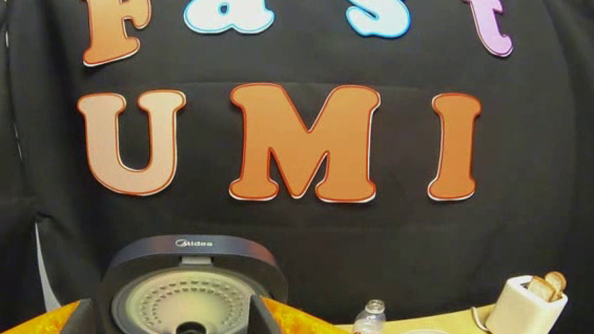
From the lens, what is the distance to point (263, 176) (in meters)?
0.800

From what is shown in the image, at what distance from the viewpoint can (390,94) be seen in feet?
2.681

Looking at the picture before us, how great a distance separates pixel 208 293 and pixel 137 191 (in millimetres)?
547

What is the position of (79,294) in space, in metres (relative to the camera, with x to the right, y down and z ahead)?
(-0.669, 0.499, 0.858)

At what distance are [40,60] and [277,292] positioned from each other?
0.963m

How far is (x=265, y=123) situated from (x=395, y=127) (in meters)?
0.331

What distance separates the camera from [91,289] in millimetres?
878

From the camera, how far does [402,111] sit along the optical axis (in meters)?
0.823

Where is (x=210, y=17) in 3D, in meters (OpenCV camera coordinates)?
(-0.190, -0.434, 0.762)

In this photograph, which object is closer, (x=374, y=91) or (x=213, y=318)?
(x=213, y=318)

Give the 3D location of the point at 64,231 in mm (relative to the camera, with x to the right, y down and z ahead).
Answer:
(-684, 237, 821)

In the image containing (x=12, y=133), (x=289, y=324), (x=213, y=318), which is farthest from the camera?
(x=12, y=133)

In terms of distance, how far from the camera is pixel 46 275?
812 millimetres

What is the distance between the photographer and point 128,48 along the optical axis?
2.444ft

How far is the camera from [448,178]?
0.850 metres

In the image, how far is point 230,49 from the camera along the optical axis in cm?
77.2

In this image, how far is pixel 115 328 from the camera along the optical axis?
0.341 meters

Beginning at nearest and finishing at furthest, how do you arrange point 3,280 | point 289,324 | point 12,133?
1. point 289,324
2. point 3,280
3. point 12,133

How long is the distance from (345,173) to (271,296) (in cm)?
49.9

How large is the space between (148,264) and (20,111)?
82.8cm

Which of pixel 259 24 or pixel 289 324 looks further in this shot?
pixel 259 24

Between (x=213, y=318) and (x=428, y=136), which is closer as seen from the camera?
(x=213, y=318)

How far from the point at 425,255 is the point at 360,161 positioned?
0.360 m
